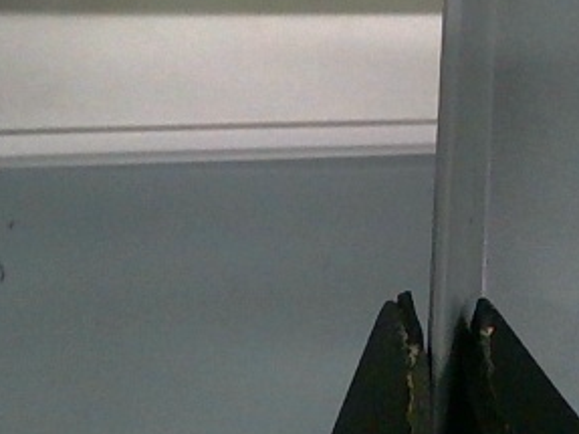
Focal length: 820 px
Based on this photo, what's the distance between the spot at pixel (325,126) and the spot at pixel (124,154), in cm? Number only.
25.0
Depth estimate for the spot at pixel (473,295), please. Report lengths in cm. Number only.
9.2
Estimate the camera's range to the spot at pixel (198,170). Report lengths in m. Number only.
1.014
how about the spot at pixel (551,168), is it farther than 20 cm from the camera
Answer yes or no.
No
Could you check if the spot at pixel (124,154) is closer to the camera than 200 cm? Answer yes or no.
Yes
